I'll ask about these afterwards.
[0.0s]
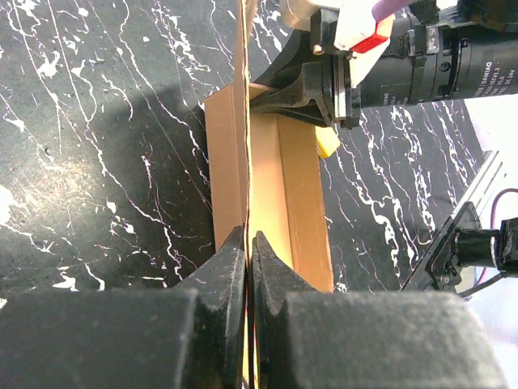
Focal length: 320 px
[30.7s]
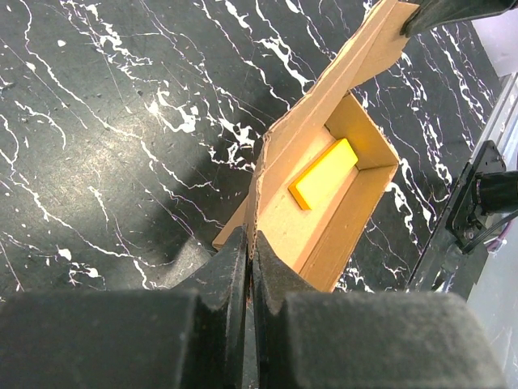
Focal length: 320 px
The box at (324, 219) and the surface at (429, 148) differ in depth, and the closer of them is the box at (324, 219).
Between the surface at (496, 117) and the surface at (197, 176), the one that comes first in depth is the surface at (197, 176).
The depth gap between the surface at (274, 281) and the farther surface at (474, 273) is 393mm.
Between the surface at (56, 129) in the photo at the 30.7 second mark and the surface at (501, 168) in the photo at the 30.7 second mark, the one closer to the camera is the surface at (56, 129) in the photo at the 30.7 second mark.
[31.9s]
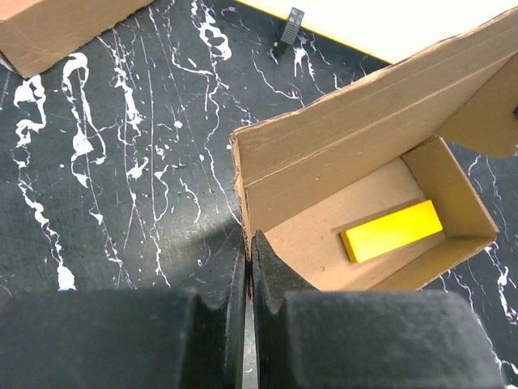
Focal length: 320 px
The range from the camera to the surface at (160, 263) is 252mm.
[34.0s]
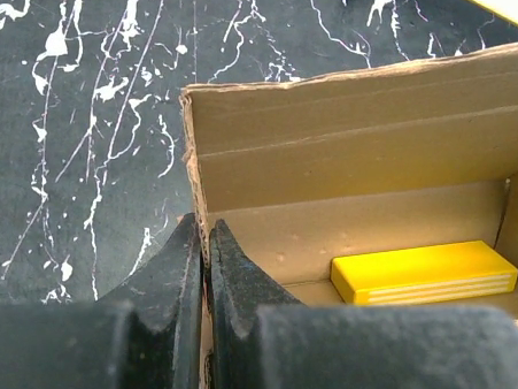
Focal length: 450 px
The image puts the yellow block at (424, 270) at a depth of 230mm.
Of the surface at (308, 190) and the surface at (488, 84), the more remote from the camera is the surface at (308, 190).
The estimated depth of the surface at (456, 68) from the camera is 143mm.
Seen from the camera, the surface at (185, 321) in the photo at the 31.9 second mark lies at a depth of 34mm.
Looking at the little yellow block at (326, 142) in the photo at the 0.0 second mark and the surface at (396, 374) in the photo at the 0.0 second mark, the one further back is the little yellow block at (326, 142) in the photo at the 0.0 second mark.
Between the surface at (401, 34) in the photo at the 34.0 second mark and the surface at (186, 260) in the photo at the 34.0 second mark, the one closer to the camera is the surface at (186, 260) in the photo at the 34.0 second mark.
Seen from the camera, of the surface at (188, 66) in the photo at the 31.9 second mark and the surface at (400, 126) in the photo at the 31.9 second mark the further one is the surface at (188, 66) in the photo at the 31.9 second mark.
